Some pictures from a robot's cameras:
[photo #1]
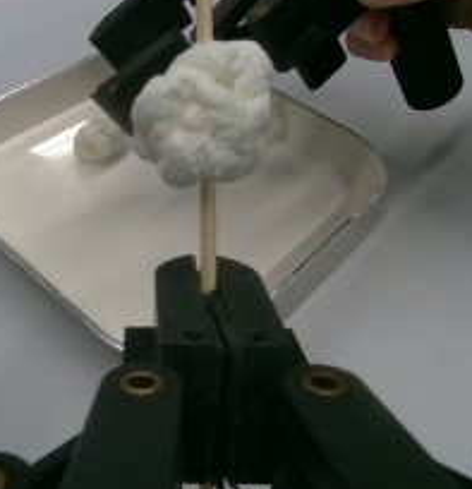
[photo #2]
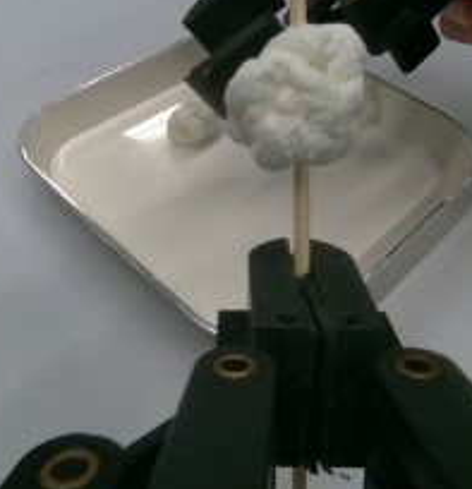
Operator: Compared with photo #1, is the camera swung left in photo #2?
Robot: yes
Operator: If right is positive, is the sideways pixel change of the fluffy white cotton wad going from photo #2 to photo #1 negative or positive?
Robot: negative
